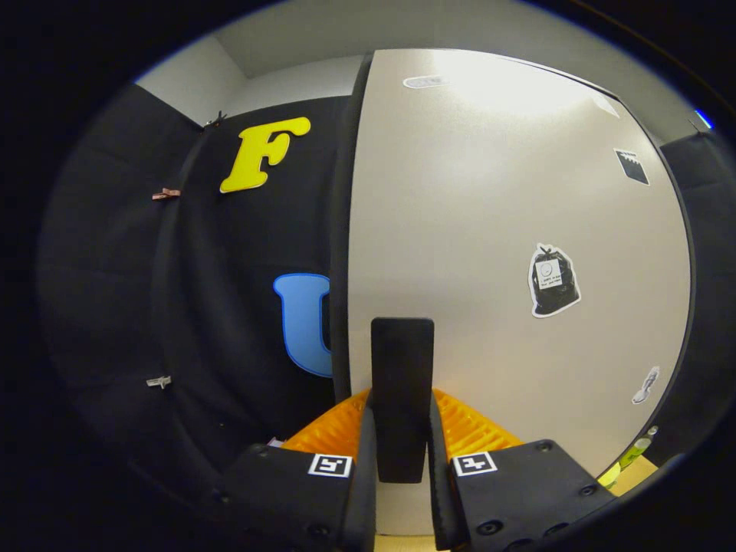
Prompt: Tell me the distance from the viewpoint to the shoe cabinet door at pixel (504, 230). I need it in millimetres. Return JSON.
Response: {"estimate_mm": 156}

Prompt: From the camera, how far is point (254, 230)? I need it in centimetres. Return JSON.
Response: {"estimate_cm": 68.9}

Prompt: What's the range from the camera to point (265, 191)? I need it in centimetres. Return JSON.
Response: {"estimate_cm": 70.8}

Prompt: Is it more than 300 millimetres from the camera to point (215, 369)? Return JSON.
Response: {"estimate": true}

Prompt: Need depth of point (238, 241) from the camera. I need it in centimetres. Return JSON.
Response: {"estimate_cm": 68.7}

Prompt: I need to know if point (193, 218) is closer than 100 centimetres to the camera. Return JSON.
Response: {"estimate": true}

